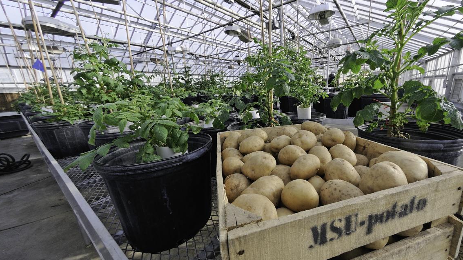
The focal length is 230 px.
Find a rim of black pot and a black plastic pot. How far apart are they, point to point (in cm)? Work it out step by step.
Rim of black pot: at (151, 164), depth: about 52.0 cm
Black plastic pot: at (160, 194), depth: about 55.8 cm
Difference across the image: about 7.9 cm
Depth difference = 55.8 - 52.0 = 3.8 cm
Straight-line distance = sqrt(difference across the image^2 + depth difference^2) = sqrt(7.9^2 + 3.8^2) = 8.8 cm
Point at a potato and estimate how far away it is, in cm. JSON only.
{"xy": [407, 164], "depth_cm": 43.3}
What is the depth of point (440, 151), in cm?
59.7
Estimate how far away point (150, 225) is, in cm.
57.1
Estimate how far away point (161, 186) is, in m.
0.552
